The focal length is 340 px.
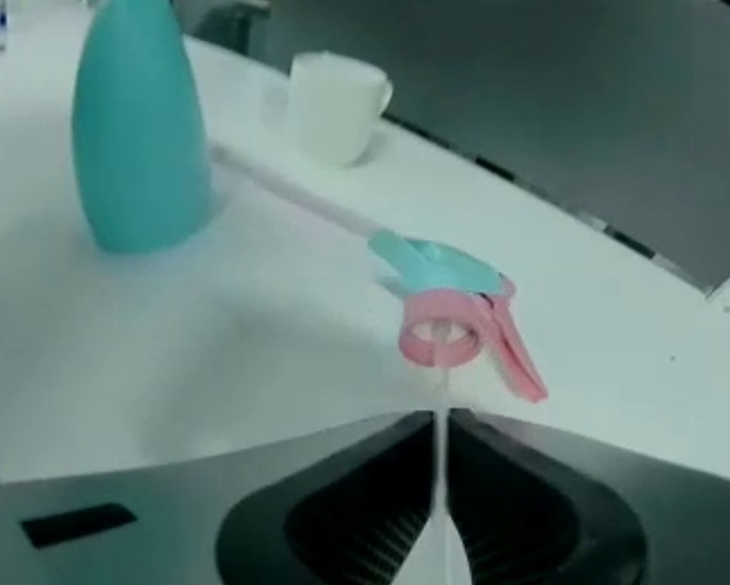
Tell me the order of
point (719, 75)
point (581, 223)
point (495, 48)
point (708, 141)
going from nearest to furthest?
point (719, 75)
point (708, 141)
point (495, 48)
point (581, 223)

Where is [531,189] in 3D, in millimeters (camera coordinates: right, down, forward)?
(177, -110, 327)

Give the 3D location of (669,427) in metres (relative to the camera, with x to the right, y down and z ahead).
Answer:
(0.179, 0.091, 0.155)

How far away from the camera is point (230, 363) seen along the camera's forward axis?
0.162 metres

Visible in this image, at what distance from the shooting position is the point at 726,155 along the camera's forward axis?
0.177m

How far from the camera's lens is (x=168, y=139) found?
6.25 inches

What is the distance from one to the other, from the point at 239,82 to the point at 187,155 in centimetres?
32.4

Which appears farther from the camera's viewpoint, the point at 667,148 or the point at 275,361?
the point at 667,148

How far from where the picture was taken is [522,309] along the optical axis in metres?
0.210

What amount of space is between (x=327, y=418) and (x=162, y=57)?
0.184 m

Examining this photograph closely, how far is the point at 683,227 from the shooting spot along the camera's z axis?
0.777ft

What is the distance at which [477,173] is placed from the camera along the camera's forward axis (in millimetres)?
337

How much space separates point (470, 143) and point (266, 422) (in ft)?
1.053

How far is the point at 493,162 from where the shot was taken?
328 mm

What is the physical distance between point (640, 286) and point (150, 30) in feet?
1.277

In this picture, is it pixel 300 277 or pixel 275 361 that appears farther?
pixel 300 277

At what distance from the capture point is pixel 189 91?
0.160m

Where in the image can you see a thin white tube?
[443, 372]
